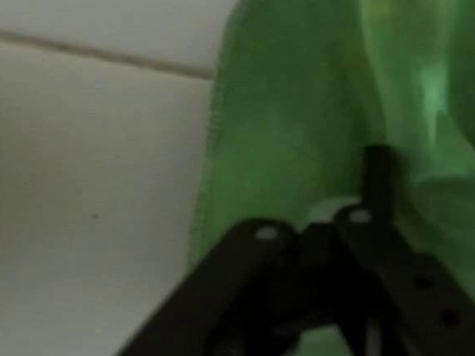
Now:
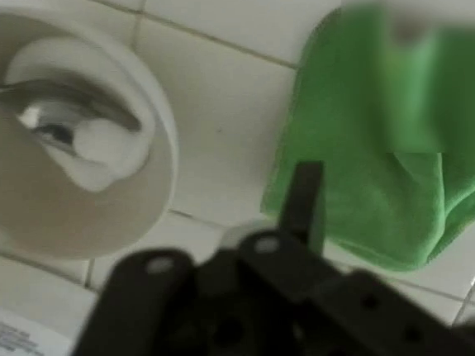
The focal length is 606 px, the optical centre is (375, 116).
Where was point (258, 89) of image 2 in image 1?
[154, 127]
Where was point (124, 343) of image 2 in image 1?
on the gripper
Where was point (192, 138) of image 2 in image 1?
[49, 239]
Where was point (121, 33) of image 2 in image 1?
out of view
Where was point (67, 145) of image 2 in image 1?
out of view
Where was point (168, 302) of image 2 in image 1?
on the gripper
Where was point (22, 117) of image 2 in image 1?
out of view
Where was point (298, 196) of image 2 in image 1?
on the gripper
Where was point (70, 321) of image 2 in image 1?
out of view
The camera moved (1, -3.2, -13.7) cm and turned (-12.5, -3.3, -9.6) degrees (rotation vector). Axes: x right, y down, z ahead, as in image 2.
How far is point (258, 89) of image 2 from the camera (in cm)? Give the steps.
In image 1: (154, 127)
Lens distortion: small
With the camera's turn undone = (154, 127) rotated by (12.5, 3.3, 9.6) degrees = (200, -40)
Parallax in y = -40 - 89 = -129 px
Pixels from centre = -40 - 116 = -156 px
Depth = (focal length × move down - pixels from centre × move ahead) / parallax = (606 × (-3.2) - (-156) × (-13.7)) / (-129) = (-1939.2 - 2137.2) / (-129) = -4076.4 / (-129) = 31.6 cm
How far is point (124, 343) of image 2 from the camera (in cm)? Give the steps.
In image 1: it moves with the camera, so can't triangulate
Depth by eye ≈ 8.9 cm
